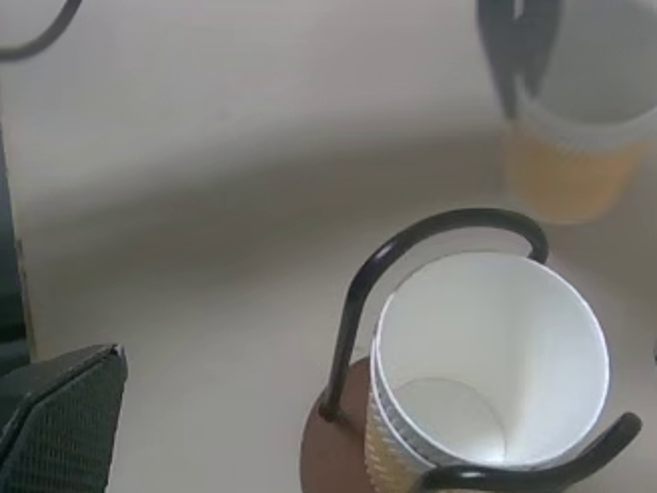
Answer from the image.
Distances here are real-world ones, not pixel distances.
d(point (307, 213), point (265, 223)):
21 millimeters.
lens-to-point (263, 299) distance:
357 millimeters.
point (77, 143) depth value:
400 millimeters.
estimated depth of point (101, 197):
384 millimeters.
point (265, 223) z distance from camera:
380 millimeters.
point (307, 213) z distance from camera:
384 millimeters.
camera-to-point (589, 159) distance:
344 millimeters.
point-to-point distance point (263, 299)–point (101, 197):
97 millimeters.
